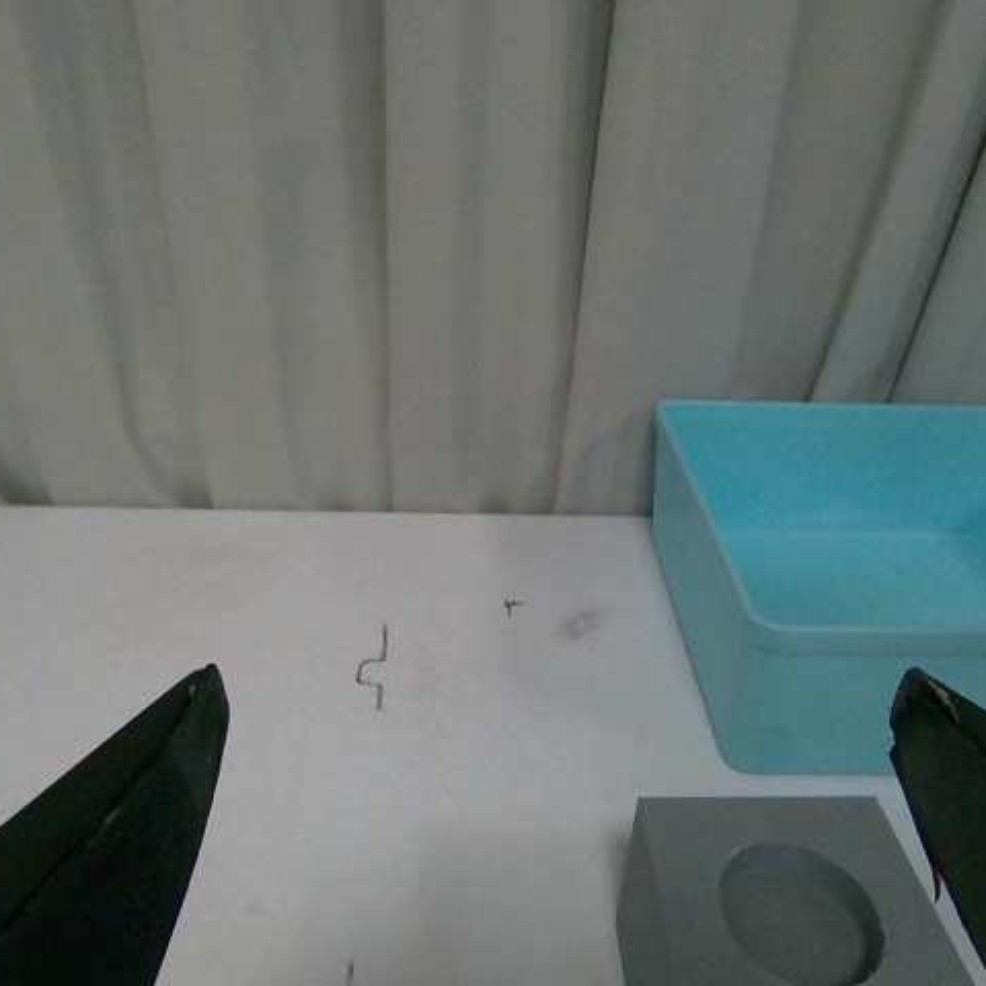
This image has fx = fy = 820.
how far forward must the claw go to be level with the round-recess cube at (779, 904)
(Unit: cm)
10 cm
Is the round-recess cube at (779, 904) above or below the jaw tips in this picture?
Below
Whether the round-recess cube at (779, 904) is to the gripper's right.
Yes
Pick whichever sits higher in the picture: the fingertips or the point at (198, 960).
The fingertips
